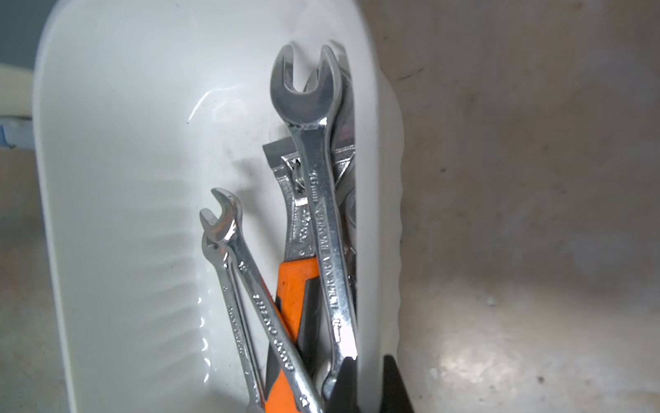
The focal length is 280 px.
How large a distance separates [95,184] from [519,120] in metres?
0.196

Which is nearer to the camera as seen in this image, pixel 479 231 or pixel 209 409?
pixel 479 231

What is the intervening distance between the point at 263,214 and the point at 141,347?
10.1 centimetres

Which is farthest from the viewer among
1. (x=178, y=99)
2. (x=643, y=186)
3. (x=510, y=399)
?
(x=178, y=99)

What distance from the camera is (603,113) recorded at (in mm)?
92

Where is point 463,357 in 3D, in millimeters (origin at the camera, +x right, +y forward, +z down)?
(61, 121, 64)

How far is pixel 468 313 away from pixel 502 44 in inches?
4.11

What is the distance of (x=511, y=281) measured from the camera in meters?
0.109

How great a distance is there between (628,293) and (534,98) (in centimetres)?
7.6

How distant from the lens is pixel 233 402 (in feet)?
0.596

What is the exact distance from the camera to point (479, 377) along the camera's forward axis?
0.118m

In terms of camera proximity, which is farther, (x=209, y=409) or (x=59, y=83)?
(x=209, y=409)

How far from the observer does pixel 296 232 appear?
0.434 ft

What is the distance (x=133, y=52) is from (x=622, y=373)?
23.7 centimetres

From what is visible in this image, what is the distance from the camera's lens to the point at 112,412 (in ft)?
0.514

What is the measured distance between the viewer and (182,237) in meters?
0.175

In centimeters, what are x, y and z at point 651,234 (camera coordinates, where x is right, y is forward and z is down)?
(11.3, 8.8, 0.9)

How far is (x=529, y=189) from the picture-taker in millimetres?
104

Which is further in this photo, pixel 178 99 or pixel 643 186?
pixel 178 99

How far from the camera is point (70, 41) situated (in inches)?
4.72

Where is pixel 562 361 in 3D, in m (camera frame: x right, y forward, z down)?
(0.094, 0.103, 0.058)

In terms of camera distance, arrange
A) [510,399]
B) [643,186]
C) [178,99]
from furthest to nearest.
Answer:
[178,99], [510,399], [643,186]
